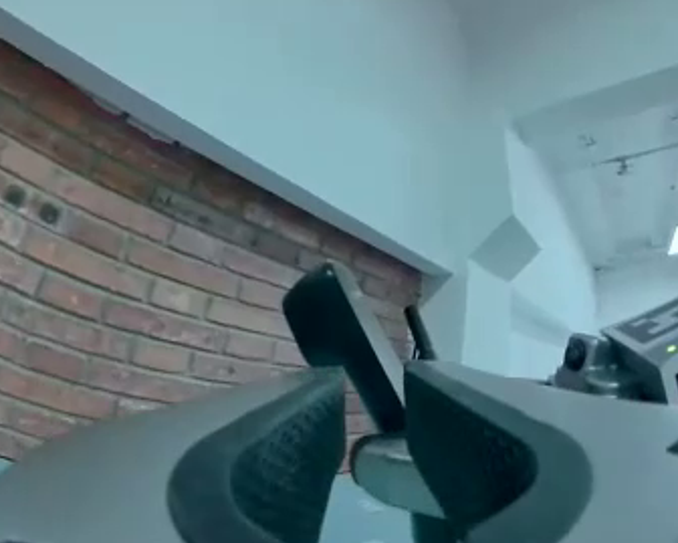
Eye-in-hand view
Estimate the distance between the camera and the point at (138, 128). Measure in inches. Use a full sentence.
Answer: The point at (138, 128) has a depth from the camera of 20.6 inches.
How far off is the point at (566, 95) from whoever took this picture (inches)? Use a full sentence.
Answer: From the lens, the point at (566, 95) is about 36.8 inches away.
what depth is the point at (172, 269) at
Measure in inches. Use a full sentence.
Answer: From the lens, the point at (172, 269) is about 23.0 inches away.
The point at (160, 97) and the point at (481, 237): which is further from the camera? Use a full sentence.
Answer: Given the point at (160, 97) and the point at (481, 237), the farther one from the lens is the point at (481, 237).
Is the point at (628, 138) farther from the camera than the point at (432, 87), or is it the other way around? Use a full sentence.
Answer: Comparing the point at (432, 87) and the point at (628, 138), the more distant object is the point at (628, 138).
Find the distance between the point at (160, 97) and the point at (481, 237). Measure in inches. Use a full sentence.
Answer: The 3D distance between the point at (160, 97) and the point at (481, 237) comes to 38.8 inches.
